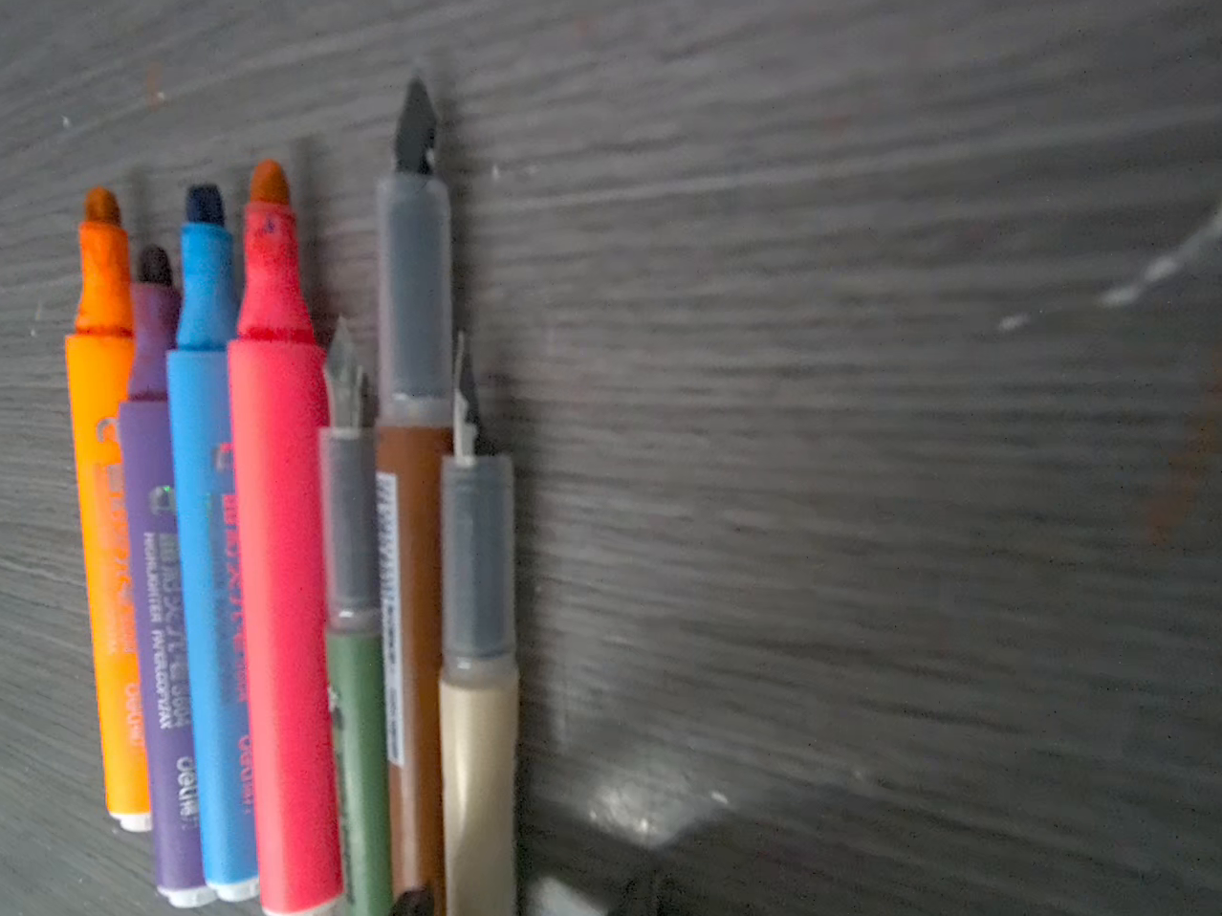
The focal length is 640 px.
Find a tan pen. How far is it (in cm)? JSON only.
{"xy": [479, 682], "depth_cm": 9.2}
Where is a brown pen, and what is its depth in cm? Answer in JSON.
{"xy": [409, 196], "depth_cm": 8.5}
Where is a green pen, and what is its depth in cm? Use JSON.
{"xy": [345, 443], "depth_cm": 9.8}
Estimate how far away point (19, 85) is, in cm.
14.0
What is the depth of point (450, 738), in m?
0.095
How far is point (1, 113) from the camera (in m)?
0.146
